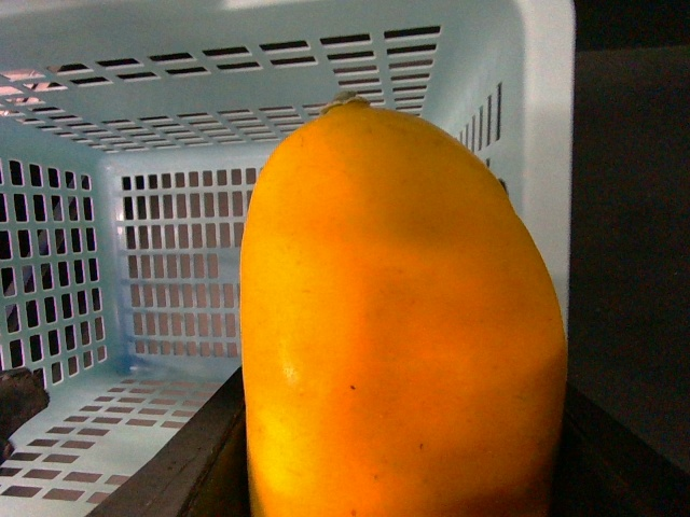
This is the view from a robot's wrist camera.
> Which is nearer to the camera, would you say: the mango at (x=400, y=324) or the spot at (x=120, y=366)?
the mango at (x=400, y=324)
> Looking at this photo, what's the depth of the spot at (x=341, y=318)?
61 mm
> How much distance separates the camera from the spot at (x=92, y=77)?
210 mm
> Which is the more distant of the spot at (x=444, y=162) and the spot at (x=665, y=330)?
the spot at (x=665, y=330)
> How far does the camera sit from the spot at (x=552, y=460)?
72 mm
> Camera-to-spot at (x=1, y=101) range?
241 mm
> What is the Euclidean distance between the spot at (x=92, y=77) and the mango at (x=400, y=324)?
223 mm
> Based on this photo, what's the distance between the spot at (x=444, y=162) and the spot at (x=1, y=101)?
284 mm
